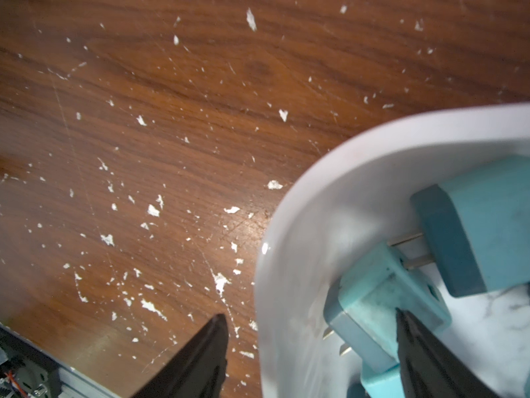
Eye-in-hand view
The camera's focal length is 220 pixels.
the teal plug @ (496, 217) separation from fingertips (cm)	8
